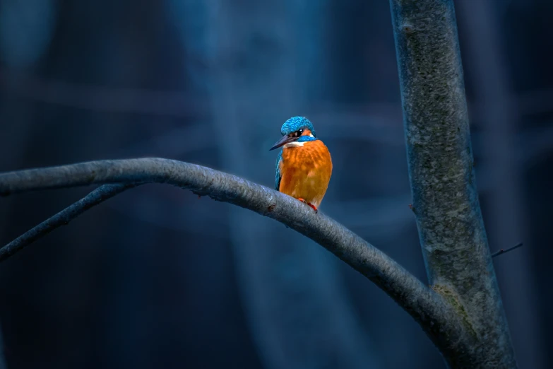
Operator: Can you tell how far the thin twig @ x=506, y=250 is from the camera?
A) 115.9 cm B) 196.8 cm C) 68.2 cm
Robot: C
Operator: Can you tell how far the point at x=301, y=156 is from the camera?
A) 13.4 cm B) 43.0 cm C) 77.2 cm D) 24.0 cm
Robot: C
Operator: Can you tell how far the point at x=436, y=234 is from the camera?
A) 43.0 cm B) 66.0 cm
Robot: B
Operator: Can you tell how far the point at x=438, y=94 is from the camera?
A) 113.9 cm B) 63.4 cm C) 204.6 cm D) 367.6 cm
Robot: B
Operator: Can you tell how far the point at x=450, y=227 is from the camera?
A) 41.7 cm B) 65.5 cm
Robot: B
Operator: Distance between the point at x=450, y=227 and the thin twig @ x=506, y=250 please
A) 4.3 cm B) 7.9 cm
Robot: B
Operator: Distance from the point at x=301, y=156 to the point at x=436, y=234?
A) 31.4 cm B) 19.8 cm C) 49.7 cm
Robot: B
